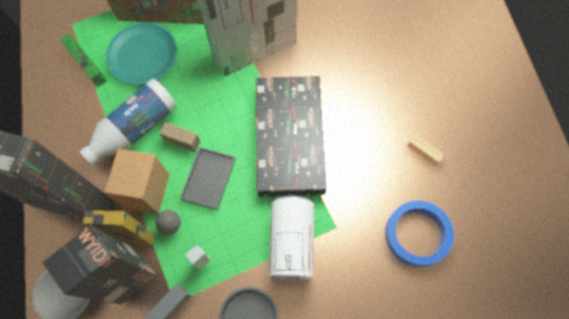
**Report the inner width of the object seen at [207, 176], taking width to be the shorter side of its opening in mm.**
58 mm

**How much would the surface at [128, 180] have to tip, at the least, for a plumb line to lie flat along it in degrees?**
90 deg

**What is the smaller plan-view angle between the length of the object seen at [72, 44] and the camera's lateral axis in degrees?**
50 deg

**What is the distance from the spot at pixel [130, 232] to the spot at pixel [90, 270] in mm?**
112 mm

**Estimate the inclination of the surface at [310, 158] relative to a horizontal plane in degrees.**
0 deg

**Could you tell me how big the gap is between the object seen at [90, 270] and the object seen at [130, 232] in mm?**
11 mm

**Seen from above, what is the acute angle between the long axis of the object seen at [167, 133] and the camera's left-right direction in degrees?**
21 deg

